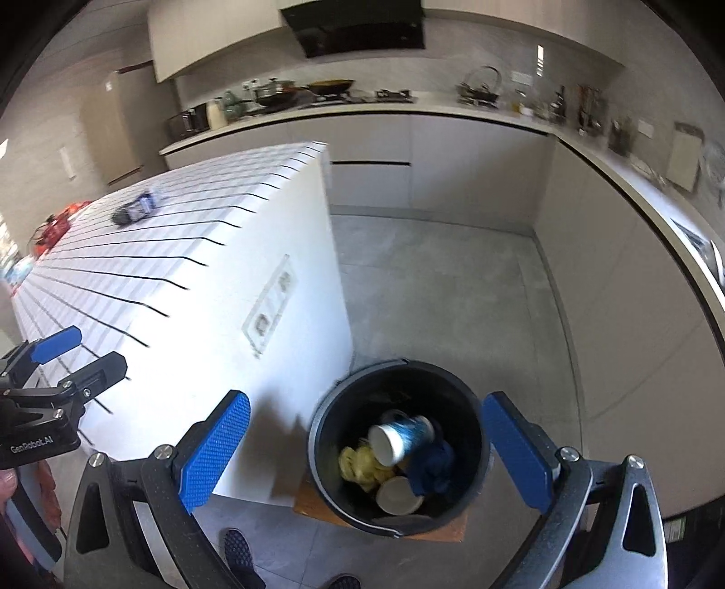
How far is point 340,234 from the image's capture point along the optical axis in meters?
1.763

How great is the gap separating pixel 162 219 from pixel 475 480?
62.1cm

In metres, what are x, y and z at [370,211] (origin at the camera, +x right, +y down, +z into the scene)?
(0.041, -0.703, 1.850)

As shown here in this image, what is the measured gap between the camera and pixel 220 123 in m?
1.501

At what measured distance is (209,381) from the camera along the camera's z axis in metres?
0.328

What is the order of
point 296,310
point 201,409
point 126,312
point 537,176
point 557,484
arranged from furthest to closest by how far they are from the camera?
point 537,176, point 296,310, point 201,409, point 126,312, point 557,484

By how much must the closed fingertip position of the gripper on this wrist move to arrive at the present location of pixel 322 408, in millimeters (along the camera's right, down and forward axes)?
(-58, 92, 225)

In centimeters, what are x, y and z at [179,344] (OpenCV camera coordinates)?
(-20.4, 3.5, 25.6)

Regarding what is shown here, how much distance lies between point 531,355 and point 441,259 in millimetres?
741

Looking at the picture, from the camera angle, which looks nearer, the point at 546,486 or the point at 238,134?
the point at 546,486

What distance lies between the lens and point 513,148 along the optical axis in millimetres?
1228

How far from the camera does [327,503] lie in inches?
10.55

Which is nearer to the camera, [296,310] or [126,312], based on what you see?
[126,312]

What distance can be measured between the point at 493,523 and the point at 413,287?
1142 mm

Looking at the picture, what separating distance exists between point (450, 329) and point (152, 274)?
1165 mm

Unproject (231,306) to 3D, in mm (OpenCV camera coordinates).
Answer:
(-189, -8, 363)

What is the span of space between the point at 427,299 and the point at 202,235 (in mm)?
1169

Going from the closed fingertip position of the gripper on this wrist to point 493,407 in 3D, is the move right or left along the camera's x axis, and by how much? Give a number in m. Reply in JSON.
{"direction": "right", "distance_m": 0.049}

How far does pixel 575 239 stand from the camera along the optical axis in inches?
40.17

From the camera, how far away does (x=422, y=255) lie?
1571 mm

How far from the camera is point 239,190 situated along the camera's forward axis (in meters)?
0.390

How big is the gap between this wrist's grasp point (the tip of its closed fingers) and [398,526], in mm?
240

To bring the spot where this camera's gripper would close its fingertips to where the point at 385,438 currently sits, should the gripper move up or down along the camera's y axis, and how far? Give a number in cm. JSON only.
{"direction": "down", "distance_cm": 14.6}

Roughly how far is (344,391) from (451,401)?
0.157 m

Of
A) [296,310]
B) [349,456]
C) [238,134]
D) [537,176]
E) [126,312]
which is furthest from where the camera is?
[238,134]

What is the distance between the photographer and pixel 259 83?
5.230ft

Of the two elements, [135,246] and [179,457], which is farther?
[135,246]
